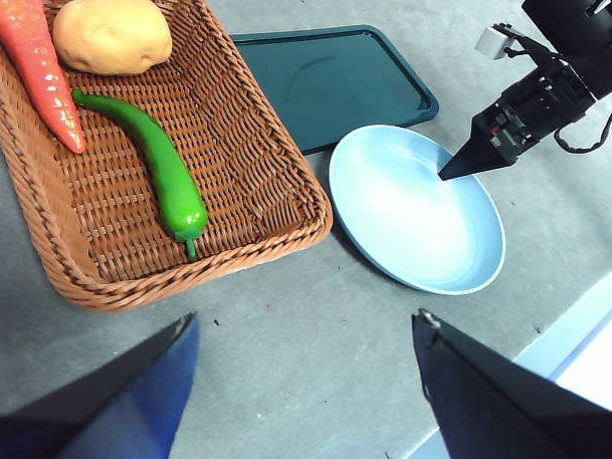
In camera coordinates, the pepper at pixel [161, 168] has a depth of 0.334 m.
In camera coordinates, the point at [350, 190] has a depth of 0.448 m.
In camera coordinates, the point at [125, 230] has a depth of 0.330 m.
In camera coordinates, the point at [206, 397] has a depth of 0.303 m.
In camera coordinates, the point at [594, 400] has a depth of 0.438 m.
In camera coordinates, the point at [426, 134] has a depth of 0.549 m.
